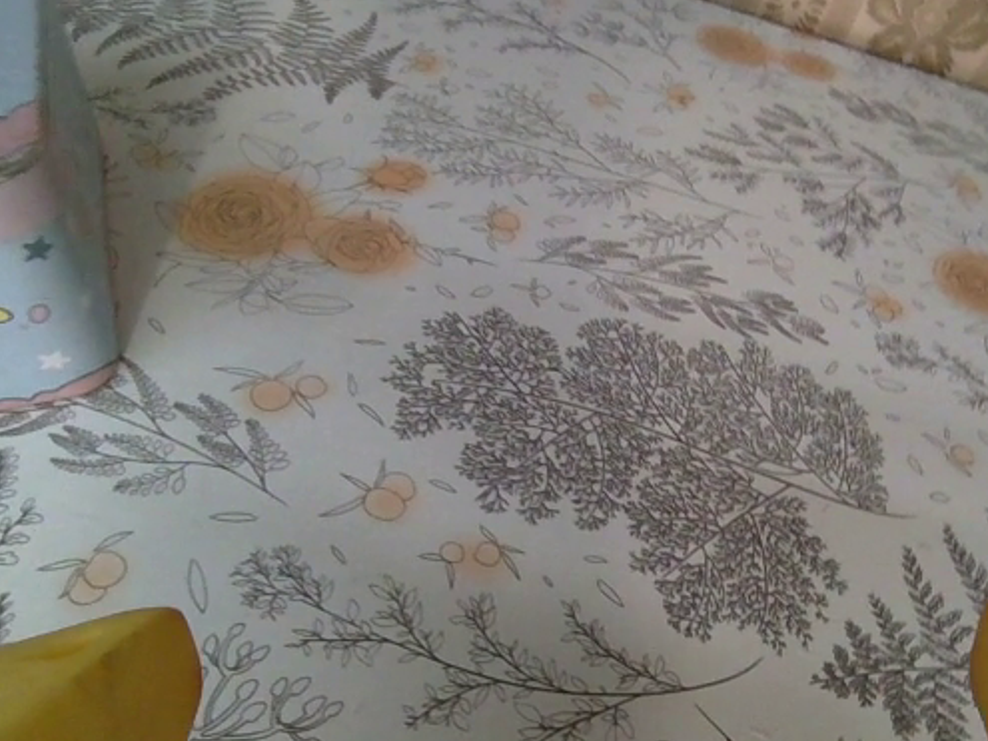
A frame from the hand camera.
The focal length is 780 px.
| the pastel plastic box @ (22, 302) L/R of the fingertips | Left. |
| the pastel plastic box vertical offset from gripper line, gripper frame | Up: 5 mm. |
